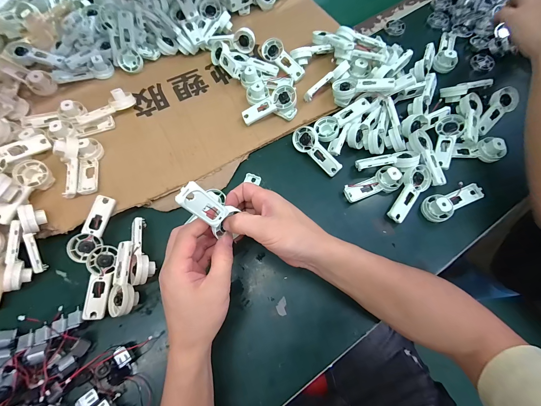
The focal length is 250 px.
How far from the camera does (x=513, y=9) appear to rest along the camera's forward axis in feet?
1.276

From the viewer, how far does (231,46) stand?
18.53 inches

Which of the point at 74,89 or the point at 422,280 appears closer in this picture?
the point at 422,280

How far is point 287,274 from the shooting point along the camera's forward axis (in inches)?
13.89

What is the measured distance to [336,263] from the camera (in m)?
0.260

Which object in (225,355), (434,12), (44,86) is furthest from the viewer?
(434,12)

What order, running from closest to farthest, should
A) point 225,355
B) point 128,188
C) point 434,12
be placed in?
point 225,355 → point 128,188 → point 434,12

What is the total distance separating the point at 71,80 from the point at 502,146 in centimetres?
72.7

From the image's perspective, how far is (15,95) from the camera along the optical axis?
42.0 centimetres

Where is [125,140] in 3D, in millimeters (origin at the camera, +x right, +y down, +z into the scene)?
(-237, -102, 408)

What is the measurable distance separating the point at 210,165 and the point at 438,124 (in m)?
0.384

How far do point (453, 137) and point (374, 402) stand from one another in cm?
45.2

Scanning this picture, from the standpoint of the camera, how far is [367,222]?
379mm

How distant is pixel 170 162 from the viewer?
398mm

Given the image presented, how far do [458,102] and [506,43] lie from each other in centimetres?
16.5

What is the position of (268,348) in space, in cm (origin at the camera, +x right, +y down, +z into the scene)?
(-0.3, 18.9, 32.0)

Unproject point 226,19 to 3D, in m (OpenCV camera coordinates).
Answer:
(-0.085, -0.356, 0.482)

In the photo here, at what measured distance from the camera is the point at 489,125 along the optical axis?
40.8cm

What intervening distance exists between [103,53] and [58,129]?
0.170 meters

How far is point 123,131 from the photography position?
16.29 inches

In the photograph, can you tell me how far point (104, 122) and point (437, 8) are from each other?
2.266 feet

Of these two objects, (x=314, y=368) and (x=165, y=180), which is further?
(x=165, y=180)

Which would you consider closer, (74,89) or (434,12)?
(74,89)
